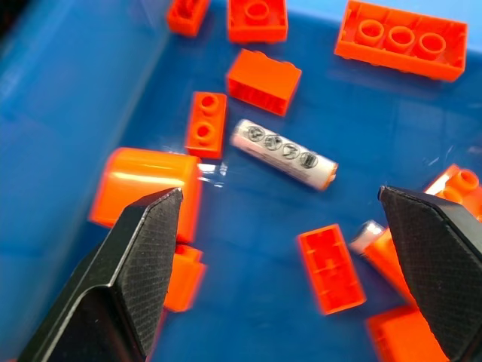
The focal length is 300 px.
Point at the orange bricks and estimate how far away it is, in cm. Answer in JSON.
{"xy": [264, 78], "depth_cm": 15.6}
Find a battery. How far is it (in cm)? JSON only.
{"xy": [284, 153], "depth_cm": 14.5}
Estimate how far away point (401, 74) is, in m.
0.171
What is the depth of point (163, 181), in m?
0.118
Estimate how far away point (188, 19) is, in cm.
17.4
